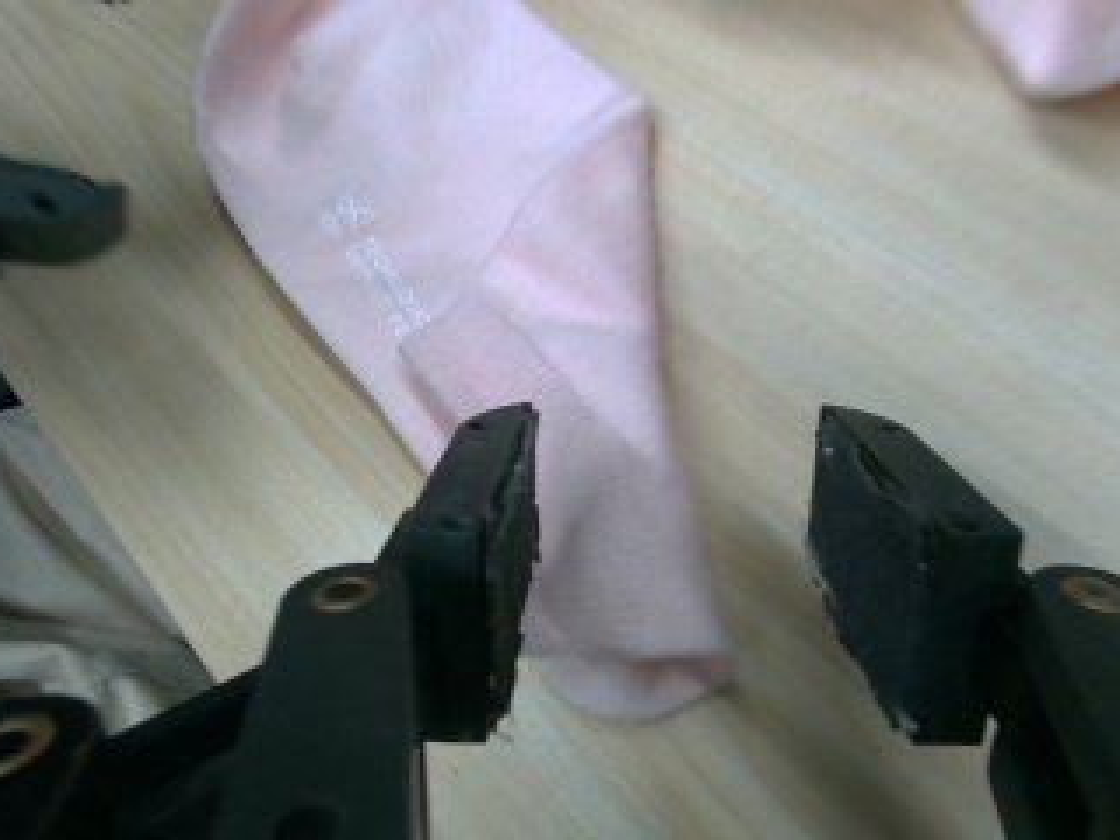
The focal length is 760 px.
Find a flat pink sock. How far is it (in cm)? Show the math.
Pixel: (481, 299)
Endpoints: (379, 408), (654, 221)
Apparent size = √((654 − 379)² + (408 − 221)²) = 333 px
Actual size ≈ 6.3 cm
Distance from the camera = focal length × actual size / apparent size = 760 × 6.3 / 333 = 14.4 cm
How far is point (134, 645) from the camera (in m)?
0.212
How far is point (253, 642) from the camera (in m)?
0.143
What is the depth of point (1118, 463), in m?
0.116
